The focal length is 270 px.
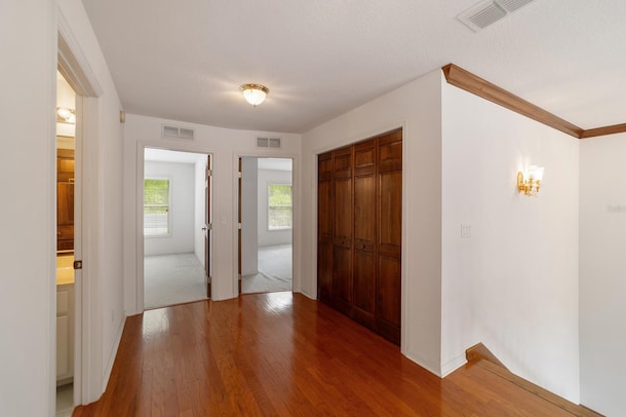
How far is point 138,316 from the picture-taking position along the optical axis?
3.42m

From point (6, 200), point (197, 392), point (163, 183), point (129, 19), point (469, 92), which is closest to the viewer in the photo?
point (6, 200)

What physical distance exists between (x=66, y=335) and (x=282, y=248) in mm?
6725

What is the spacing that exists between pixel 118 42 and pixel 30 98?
4.29 ft

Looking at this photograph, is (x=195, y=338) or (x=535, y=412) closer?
(x=535, y=412)

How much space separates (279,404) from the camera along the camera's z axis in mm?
1932

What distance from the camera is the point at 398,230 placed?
274 centimetres

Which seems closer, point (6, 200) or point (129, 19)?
point (6, 200)

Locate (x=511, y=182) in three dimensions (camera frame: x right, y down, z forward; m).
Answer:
(2.09, -0.28, 2.87)

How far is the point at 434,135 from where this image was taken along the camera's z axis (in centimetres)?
232

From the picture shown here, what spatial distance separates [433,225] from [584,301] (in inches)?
135

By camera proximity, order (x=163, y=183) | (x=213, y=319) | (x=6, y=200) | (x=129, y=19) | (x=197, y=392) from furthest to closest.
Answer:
1. (x=163, y=183)
2. (x=213, y=319)
3. (x=197, y=392)
4. (x=129, y=19)
5. (x=6, y=200)

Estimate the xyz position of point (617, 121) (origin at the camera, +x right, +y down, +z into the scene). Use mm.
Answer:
(3931, -1120, 3516)

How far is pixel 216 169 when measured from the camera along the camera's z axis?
3.95 metres

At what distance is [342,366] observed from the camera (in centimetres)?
240

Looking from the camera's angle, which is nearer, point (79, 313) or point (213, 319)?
point (79, 313)

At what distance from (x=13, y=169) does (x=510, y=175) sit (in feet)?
11.9

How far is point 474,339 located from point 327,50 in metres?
2.81

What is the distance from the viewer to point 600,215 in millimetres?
3796

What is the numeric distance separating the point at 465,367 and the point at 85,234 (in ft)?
10.4

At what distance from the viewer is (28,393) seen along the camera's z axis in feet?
3.08

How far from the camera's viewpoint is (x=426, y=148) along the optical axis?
7.87 ft

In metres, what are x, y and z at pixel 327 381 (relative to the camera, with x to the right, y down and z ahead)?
(0.12, 1.37, 2.18)
